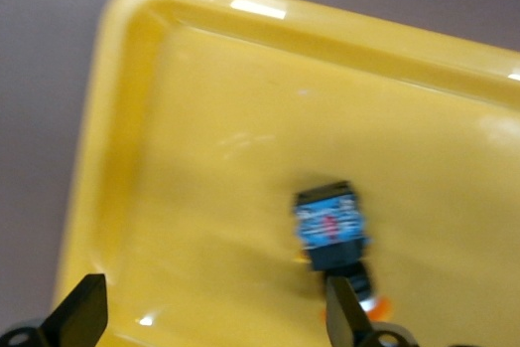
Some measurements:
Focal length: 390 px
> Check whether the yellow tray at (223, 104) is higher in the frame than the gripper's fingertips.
yes
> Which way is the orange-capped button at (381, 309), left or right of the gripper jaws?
right
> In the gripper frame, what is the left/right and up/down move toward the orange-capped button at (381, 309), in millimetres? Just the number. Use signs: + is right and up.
85, -34
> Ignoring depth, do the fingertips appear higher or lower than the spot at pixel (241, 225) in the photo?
lower
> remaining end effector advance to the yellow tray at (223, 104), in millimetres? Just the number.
74
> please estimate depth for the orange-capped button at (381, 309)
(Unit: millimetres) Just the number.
206
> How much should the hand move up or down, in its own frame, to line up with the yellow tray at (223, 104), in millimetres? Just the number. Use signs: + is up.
76
